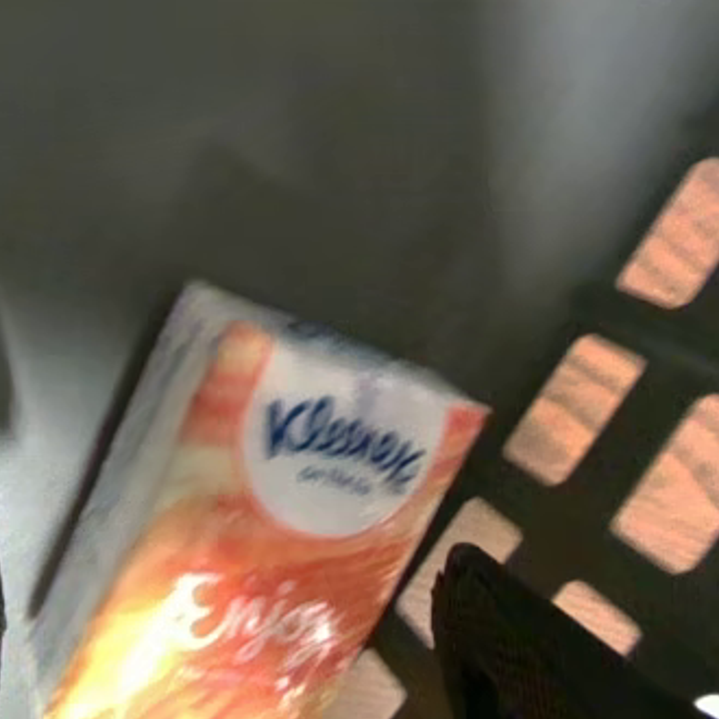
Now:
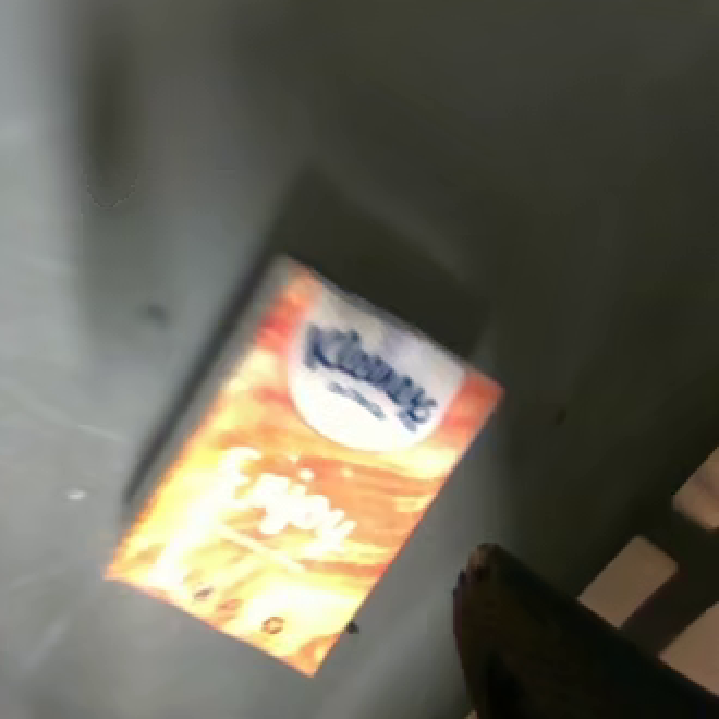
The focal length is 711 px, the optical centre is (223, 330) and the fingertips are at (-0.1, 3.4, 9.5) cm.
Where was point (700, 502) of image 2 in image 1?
[534, 453]
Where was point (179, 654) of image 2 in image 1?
out of view
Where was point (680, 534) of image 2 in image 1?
[518, 493]
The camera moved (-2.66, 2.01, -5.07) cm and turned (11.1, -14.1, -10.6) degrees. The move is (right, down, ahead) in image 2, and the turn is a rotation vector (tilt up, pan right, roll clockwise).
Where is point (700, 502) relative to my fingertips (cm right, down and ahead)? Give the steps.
Match in image 1: (534, 453)
Lens distortion: small
Corrected for the turn = (534, 453) rotated by (-11.1, 14.1, 10.6) degrees = (754, 723)
Parallax in y = 723 - 502 = 221 px
Pixels from centre = 723 - 330 = 393 px
Depth = (focal length · move down - pixels from centre · move ahead) / parallax = (711 · 2.01 - 393 · (-5.07)) / 221 = (1429.11 - (-1992.51)) / 221 = 3421.62 / 221 = 15.5 cm
Right of the camera ≈ 10.6 cm
Down from the camera ≈ 3.8 cm
Offset = (right, down, depth) - fingertips = (10.6, 3.8, 15.5) - (-0.1, 3.4, 9.5) = (10.7, 0.4, 6.0) cm
Between the fingers? no
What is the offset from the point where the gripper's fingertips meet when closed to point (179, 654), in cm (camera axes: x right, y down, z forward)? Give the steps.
Match in image 1: out of view, so can't triangulate
Estimated depth ≈ 18.0 cm
Right of the camera = (x - centre x) · depth / focal length = (179 - 223) · 18.0 / 711 = -1.1 cm
Down from the camera = (y - centre y) · depth / focal length = (654 - 330) · 18.0 / 711 = 8.2 cm
Offset = (right, down, depth) - fingertips = (-1.1, 8.2, 18.0) - (-0.1, 3.4, 9.5) = (-1.0, 4.8, 8.5) cm
Between the fingers? no
